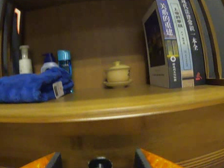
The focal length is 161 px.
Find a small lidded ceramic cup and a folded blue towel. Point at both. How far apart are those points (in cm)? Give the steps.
Small lidded ceramic cup: at (117, 74), depth ≈ 46.7 cm
Folded blue towel: at (27, 87), depth ≈ 29.3 cm
Gap in the image plane ≈ 19.9 cm
Depth gap = 46.7 − 29.3 = 17.4 cm
Total distance = √(gap in the image plane² + depth gap²) = √(19.9² + 17.4²) = 26.4 cm
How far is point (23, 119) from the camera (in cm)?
19.7
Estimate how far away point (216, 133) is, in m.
0.191
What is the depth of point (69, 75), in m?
0.443
